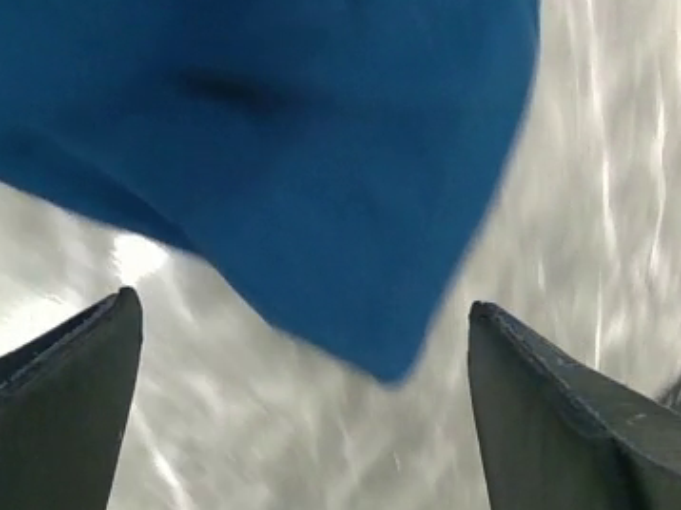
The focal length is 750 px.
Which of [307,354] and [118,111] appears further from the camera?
[307,354]

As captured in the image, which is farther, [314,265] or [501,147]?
[501,147]

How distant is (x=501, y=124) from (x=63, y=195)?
0.152 m

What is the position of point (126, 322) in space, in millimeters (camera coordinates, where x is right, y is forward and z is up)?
(-40, 140, -13)

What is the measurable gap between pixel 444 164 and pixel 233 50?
86 millimetres

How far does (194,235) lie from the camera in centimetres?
22.7

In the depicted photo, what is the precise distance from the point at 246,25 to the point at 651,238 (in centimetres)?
19.9

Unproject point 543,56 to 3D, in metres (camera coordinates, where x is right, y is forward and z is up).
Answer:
(0.075, 0.272, 0.073)

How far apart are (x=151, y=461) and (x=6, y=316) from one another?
72 millimetres

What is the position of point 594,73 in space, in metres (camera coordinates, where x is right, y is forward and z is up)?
(0.097, 0.282, 0.070)

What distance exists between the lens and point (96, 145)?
21.1 centimetres

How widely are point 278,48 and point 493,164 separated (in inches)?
3.72

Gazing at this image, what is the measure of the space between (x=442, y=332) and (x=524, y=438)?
18.3 cm

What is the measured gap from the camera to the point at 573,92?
281 millimetres

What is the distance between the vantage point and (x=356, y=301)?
0.258 metres

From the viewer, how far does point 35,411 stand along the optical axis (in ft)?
0.323

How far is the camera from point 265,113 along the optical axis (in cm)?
23.0

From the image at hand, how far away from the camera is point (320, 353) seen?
27.4cm

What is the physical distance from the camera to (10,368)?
103mm

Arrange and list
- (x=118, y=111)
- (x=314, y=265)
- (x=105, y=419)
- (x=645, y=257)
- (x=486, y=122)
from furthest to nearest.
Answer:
(x=645, y=257) > (x=486, y=122) > (x=314, y=265) > (x=118, y=111) > (x=105, y=419)

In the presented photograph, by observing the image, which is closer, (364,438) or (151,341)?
(151,341)

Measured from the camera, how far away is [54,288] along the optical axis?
0.231 meters

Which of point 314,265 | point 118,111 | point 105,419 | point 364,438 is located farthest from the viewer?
point 364,438
